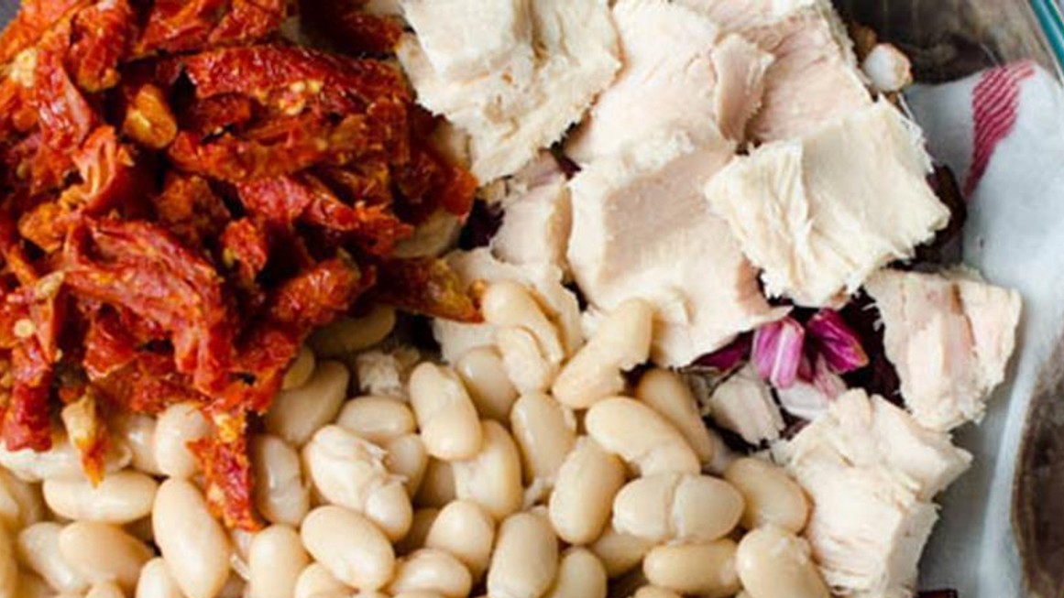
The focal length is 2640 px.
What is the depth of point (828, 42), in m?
0.34
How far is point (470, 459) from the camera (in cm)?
33.4
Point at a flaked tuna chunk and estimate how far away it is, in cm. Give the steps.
Pixel: (830, 204)
Endpoints: (737, 237), (930, 166)
Apparent span = √((930 − 737)² + (237 − 166)²) = 206 px
True span ≈ 2.6 cm
Distance = focal length × true span / apparent span = 2640 × 2.6 / 206 = 33.3 cm
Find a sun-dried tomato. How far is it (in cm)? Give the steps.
Pixel: (158, 290)
Endpoints: (81, 223), (230, 355)
Apparent span = √((230 − 81)² + (355 − 223)²) = 199 px
True span ≈ 2.4 cm
Distance = focal length × true span / apparent span = 2640 × 2.4 / 199 = 31.8 cm
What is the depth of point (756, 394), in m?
0.34
